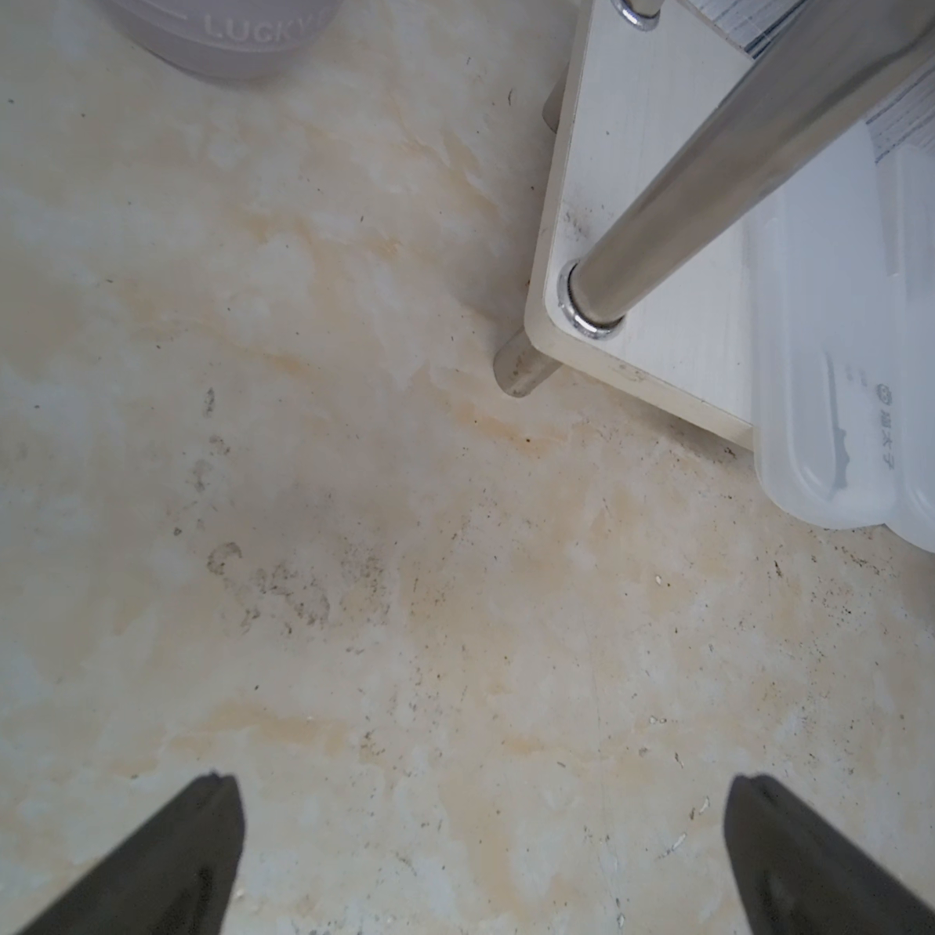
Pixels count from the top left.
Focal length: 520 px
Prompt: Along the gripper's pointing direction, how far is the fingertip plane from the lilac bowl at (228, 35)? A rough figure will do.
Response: Still 7 inches.

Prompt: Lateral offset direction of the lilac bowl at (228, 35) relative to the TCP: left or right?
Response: Left, judging by the image.

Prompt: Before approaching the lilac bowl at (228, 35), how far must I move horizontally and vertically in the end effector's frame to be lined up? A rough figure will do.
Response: You'd move 3 inches left and 5 inches up.

